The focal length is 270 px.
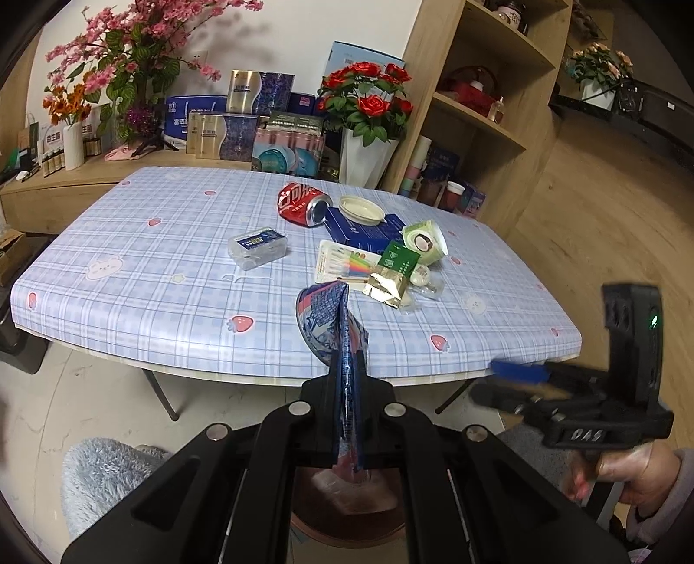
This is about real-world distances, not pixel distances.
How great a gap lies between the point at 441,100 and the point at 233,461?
2.748 ft

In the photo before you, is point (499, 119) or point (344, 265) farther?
point (499, 119)

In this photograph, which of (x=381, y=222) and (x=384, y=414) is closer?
(x=384, y=414)

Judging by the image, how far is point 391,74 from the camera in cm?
56.7

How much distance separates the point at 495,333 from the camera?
39.7cm

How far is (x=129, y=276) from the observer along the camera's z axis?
280mm

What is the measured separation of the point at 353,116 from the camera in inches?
23.96

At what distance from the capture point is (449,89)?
0.75 metres

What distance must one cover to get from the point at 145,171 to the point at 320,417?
807mm

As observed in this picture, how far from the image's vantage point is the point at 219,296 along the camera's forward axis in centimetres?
30.5

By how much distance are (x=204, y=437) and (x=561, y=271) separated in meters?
0.98

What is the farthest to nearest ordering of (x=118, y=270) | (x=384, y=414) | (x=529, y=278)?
(x=529, y=278) → (x=118, y=270) → (x=384, y=414)

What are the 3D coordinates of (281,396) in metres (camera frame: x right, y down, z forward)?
(-0.187, 0.319, 0.727)

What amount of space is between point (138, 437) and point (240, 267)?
604mm

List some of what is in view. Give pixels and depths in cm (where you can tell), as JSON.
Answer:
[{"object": "blue patterned wrapper", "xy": [342, 347]}, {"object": "red drink can", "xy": [301, 203], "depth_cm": 48.9}, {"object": "green-and-white cup", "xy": [425, 241], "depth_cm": 43.1}, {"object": "clear plastic case", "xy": [258, 245]}, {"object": "tabletop", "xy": [130, 269], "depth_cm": 28.7}, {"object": "dark blue box", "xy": [368, 230], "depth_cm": 45.2}]

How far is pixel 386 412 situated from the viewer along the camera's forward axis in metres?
0.07

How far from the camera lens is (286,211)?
1.576ft

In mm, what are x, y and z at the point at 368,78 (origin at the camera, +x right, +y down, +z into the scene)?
(62, -546, 537)
